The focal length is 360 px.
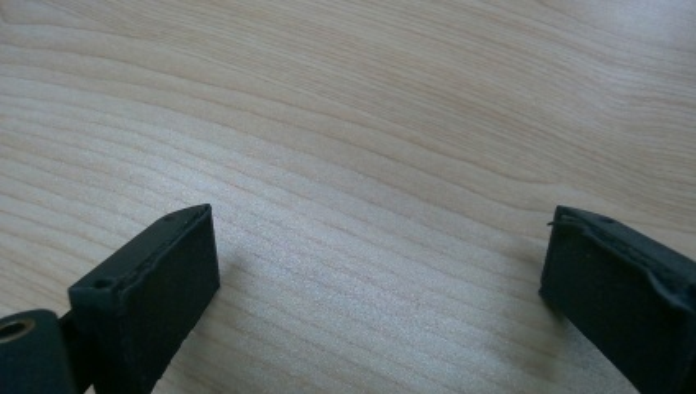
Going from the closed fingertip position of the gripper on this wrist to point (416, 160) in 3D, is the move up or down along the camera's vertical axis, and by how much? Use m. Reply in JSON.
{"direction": "up", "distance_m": 0.021}

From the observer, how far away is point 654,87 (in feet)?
0.425

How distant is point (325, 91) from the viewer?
5.13 inches

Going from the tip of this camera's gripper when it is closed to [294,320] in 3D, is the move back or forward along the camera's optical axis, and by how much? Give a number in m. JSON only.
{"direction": "back", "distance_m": 0.018}

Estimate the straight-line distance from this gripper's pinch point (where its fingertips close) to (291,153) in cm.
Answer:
3.6

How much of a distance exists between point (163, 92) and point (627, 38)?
18.2 cm

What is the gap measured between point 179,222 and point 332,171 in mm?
52

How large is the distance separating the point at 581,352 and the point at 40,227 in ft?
0.515

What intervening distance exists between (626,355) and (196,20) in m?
0.176

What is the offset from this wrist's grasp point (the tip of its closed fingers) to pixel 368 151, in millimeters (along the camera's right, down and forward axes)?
(-2, -23, 6)

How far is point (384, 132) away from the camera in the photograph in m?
0.122

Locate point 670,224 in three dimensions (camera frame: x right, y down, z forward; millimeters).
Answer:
(97, 8, 106)

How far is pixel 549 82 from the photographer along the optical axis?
131 mm

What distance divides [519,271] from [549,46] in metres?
0.095

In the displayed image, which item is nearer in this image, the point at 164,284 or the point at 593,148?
the point at 164,284

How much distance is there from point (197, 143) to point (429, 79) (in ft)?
0.282

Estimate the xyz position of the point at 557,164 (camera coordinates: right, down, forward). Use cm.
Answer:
(6.9, -1.1, 11.5)

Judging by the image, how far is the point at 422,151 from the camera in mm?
118

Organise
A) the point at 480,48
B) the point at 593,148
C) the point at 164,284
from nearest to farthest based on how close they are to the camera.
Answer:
the point at 164,284, the point at 593,148, the point at 480,48

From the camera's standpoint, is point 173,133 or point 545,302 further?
point 173,133

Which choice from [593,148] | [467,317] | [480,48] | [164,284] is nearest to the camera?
[164,284]

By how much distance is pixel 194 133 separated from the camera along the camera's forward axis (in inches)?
4.81

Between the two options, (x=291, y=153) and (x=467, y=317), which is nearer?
(x=467, y=317)

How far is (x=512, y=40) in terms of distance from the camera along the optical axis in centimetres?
14.1

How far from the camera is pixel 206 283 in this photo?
8.3 cm

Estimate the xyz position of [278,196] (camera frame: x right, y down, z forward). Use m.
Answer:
(-0.021, -0.001, 0.111)

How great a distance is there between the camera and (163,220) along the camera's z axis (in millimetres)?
77
